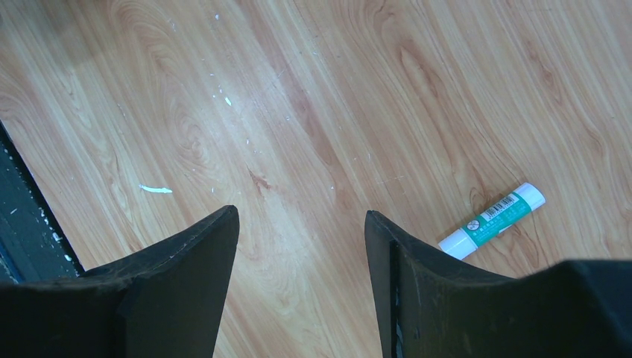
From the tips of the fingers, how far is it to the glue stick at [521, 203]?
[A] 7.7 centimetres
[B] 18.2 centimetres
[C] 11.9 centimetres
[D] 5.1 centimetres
[B]
